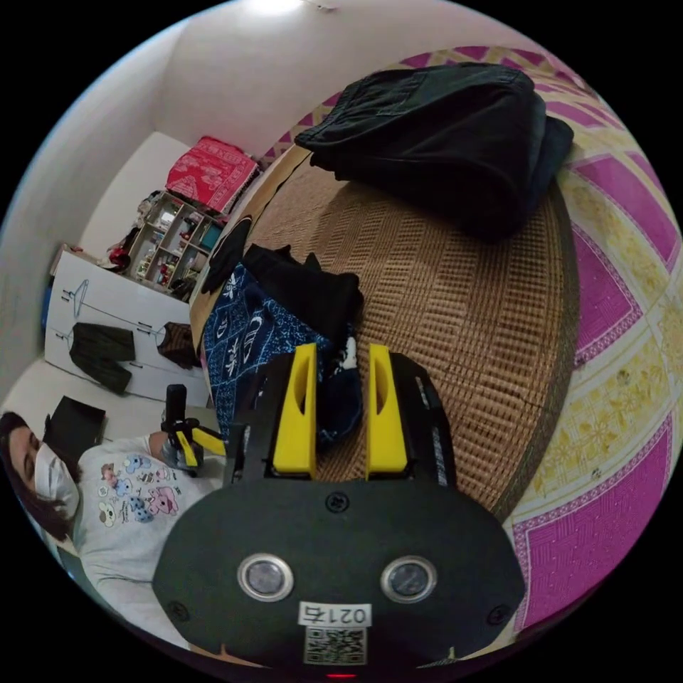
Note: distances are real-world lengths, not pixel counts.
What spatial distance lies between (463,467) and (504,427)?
0.129 ft

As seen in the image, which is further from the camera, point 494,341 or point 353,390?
point 353,390

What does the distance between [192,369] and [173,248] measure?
1583 millimetres

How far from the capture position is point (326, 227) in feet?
1.00

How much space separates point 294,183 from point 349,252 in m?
0.57

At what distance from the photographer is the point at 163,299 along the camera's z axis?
1.67m

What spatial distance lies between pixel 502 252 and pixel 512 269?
0.02m

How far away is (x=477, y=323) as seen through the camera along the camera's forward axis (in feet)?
0.43

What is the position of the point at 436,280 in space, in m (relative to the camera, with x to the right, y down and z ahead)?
(0.082, -0.058, 0.162)

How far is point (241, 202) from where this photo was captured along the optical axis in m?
1.77

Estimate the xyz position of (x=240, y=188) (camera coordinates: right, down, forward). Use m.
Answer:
(-1.244, -1.895, 1.795)

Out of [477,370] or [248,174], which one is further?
[248,174]

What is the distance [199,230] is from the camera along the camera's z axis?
1961mm

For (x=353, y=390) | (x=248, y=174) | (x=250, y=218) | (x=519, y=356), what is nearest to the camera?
(x=519, y=356)

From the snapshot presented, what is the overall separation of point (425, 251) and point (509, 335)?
111mm

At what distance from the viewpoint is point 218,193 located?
1695 mm

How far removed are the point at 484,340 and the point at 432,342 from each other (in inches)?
1.62

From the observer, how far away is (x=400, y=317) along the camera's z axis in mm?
178

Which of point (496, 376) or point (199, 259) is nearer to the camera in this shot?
point (496, 376)

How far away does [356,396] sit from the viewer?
0.17 m

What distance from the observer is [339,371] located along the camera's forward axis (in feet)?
0.62

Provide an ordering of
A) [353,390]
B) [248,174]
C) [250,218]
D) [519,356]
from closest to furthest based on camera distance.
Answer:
[519,356]
[353,390]
[250,218]
[248,174]

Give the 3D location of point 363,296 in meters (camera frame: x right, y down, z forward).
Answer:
(0.021, -0.053, 0.208)
